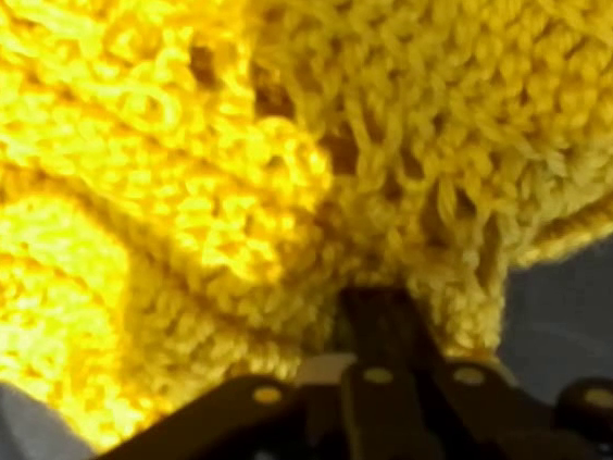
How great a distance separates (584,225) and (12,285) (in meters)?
0.122

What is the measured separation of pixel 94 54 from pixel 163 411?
0.076 metres

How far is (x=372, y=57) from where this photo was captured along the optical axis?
15.5cm

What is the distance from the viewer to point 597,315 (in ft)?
0.618

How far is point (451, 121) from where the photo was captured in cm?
15.6

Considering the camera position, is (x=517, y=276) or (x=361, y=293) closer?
(x=361, y=293)

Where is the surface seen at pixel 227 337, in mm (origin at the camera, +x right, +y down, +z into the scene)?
(-16, 22, 162)

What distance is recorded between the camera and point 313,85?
157 millimetres

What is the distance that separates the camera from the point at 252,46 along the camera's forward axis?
0.519 ft

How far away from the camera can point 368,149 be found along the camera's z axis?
0.511 ft

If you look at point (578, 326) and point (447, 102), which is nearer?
point (447, 102)

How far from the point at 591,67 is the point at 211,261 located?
80 mm

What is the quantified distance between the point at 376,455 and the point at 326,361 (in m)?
0.045

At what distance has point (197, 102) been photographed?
0.159 meters

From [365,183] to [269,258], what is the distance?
0.079 ft

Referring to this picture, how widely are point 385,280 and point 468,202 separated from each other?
22mm

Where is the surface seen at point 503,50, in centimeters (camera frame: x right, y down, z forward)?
(3.6, -3.3, 15.4)

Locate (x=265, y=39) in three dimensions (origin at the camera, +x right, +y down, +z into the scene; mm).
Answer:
(-8, -37, 158)

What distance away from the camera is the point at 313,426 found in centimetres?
12.0

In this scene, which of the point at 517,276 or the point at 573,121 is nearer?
the point at 573,121

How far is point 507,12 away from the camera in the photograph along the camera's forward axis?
0.505 feet
